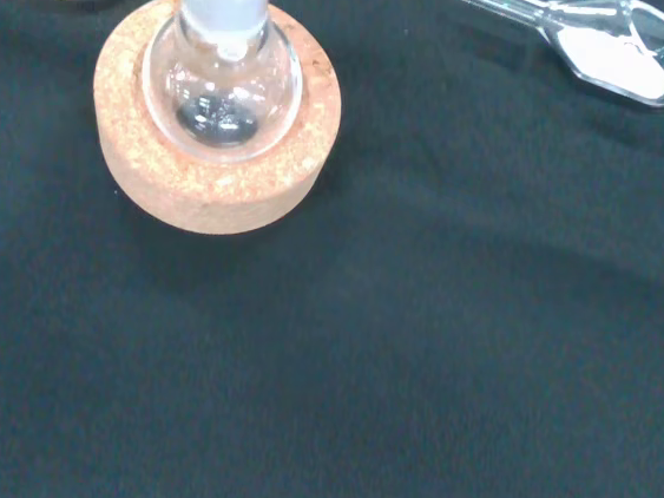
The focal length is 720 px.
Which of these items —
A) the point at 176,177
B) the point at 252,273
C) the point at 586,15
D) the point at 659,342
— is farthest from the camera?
the point at 586,15

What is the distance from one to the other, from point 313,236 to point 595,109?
0.451 ft

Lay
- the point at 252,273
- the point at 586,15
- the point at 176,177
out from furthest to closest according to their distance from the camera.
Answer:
the point at 586,15 → the point at 252,273 → the point at 176,177

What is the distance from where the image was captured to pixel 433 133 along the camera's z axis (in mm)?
281

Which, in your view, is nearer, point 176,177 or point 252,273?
point 176,177

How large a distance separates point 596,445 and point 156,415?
14.9cm

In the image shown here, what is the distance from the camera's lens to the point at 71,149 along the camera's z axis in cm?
24.4

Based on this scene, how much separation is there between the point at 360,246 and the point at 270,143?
53 millimetres

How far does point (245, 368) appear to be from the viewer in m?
0.233

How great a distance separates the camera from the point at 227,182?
8.75 inches

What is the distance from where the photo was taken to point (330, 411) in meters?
0.235

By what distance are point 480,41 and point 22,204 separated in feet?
0.621

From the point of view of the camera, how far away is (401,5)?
0.977 feet

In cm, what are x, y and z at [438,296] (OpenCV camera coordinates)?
(3.8, 1.7, 25.8)

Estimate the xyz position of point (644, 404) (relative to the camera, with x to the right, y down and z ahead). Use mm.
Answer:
(112, 56, 263)

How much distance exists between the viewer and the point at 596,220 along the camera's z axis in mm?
285

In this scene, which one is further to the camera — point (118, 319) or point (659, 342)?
point (659, 342)

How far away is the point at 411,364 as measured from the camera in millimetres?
247

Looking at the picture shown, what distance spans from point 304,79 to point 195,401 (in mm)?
110

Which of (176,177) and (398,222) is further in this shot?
(398,222)

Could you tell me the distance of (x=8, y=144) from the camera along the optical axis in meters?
0.239

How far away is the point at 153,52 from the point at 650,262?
0.657ft

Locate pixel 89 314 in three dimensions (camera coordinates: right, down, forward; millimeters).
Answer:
(-76, 21, 228)
